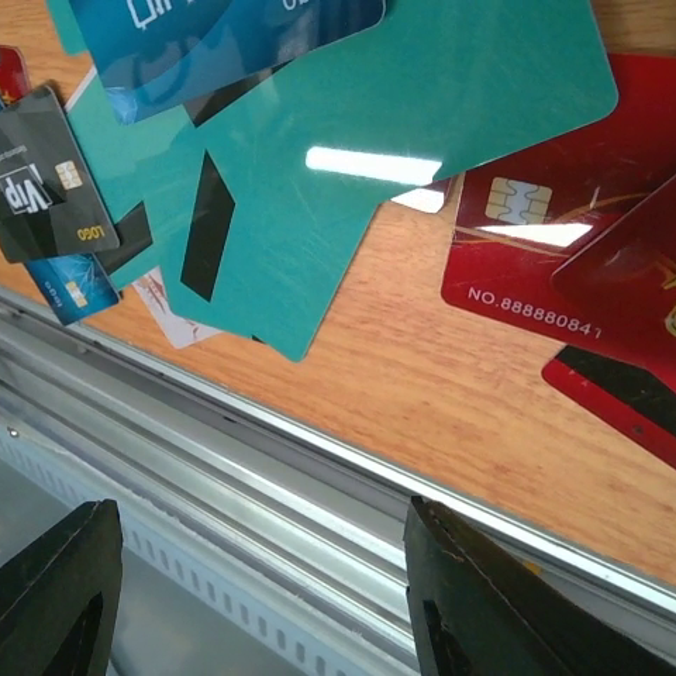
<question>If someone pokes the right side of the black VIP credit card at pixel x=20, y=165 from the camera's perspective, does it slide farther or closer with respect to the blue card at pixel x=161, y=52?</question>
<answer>Farther</answer>
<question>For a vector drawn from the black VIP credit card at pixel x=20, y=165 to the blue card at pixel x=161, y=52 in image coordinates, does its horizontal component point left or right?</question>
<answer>Right</answer>
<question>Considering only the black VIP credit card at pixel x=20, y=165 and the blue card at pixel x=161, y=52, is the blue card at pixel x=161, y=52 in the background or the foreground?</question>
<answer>The foreground</answer>
